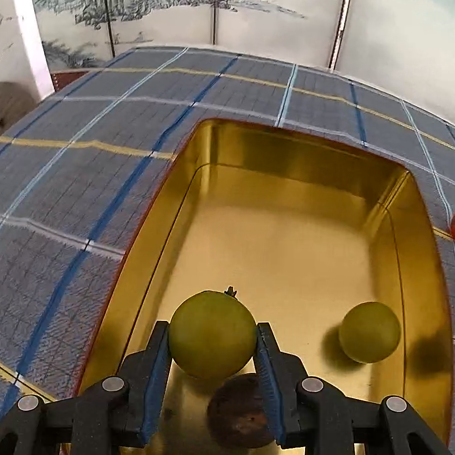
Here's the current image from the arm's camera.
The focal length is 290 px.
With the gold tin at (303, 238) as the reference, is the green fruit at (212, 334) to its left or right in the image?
Left.
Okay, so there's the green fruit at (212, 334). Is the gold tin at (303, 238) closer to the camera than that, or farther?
Farther.
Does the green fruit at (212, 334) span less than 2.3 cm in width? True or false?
False.
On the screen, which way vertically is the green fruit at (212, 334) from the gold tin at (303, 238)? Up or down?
Down.
